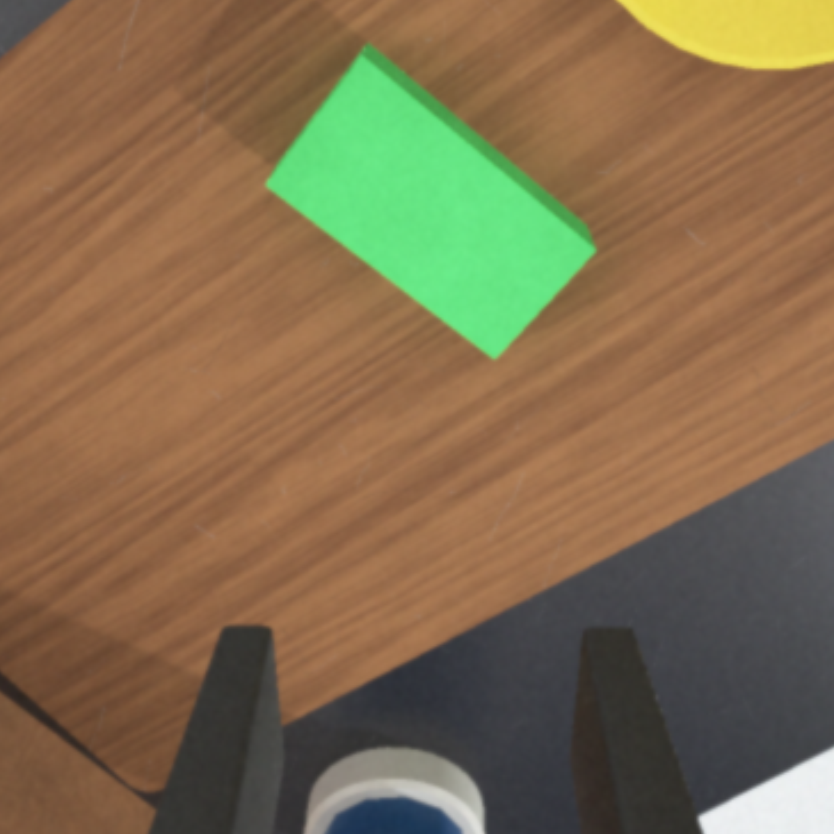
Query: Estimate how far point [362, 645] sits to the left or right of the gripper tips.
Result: 3.2 cm left
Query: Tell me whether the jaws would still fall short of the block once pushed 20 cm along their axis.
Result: Yep
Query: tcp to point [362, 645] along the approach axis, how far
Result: Approximately 28.7 cm
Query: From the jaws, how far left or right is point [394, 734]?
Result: 1.9 cm left
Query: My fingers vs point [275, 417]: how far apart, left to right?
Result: 6.4 cm left
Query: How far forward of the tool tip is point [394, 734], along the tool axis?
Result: Approximately 28.7 cm
